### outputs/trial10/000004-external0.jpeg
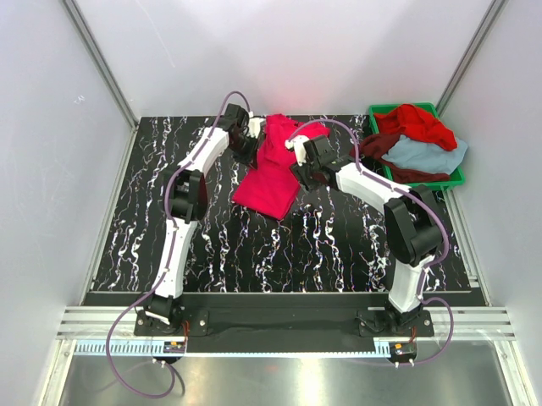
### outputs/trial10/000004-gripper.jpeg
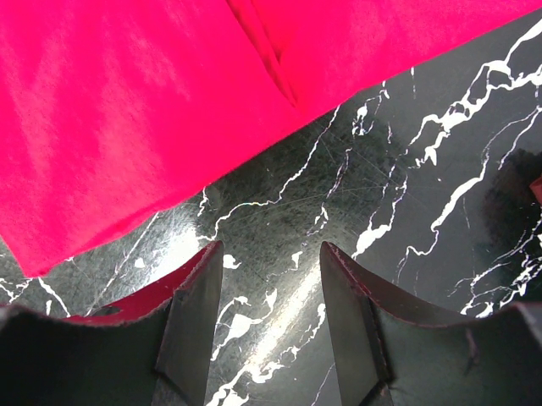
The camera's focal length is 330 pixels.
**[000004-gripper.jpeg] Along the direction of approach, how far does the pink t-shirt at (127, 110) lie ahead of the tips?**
roughly 7.0 cm

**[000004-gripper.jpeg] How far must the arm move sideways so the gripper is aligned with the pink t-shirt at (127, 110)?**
left by 7.6 cm

